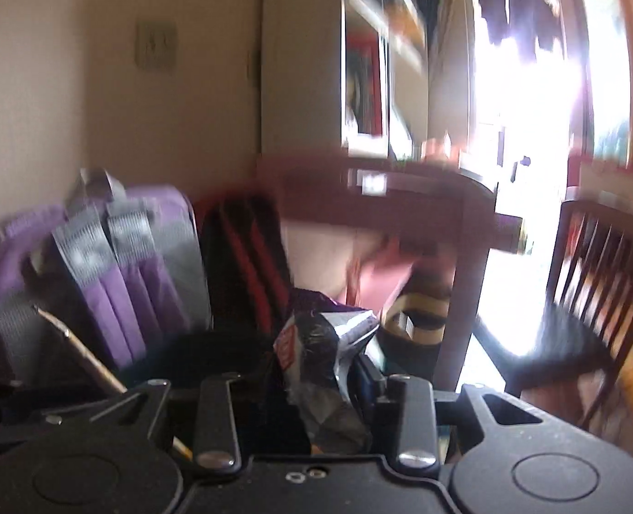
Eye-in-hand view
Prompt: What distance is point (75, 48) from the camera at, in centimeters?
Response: about 32.0cm

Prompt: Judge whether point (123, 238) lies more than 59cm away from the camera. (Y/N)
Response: N

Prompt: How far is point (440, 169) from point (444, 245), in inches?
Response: about 5.6in

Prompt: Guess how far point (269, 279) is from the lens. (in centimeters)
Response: about 65.2cm

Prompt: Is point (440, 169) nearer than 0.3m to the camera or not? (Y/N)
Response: N

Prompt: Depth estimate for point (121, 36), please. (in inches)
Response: about 15.0in

